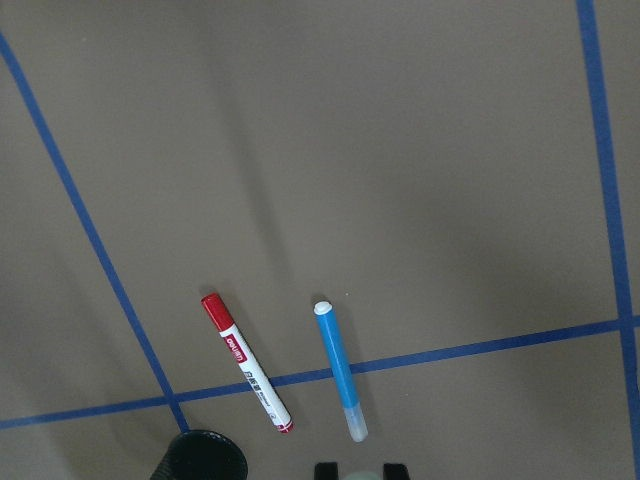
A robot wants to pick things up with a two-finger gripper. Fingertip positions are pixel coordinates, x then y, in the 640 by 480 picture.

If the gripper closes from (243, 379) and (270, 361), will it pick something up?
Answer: Yes

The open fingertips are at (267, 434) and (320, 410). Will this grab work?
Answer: No

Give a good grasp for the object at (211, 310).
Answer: [[235, 368], [268, 355]]

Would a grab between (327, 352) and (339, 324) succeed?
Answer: No

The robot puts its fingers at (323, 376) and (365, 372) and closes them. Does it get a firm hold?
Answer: Yes

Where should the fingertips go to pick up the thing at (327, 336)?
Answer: [[323, 375], [363, 369]]

